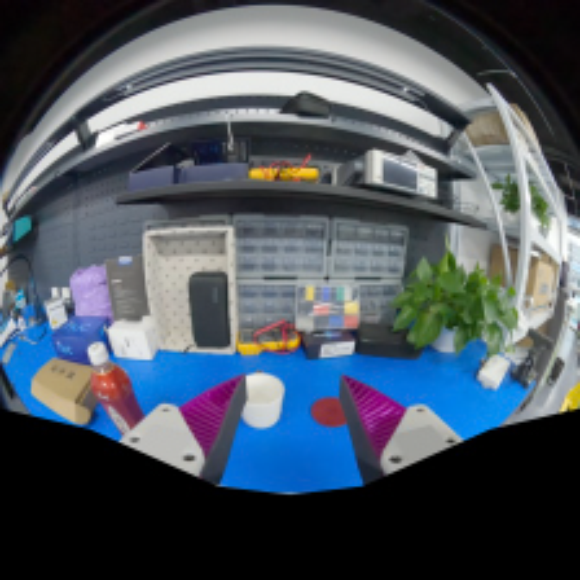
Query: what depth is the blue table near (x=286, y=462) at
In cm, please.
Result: That's 29.4 cm.
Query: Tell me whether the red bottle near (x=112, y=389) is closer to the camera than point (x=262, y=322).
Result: yes
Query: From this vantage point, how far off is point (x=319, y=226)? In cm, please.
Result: The depth is 64.3 cm.
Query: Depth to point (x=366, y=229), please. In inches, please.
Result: Maybe 26.1 in.
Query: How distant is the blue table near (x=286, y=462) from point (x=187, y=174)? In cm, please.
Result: Straight line: 70.1 cm.
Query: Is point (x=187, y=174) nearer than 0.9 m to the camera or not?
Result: yes
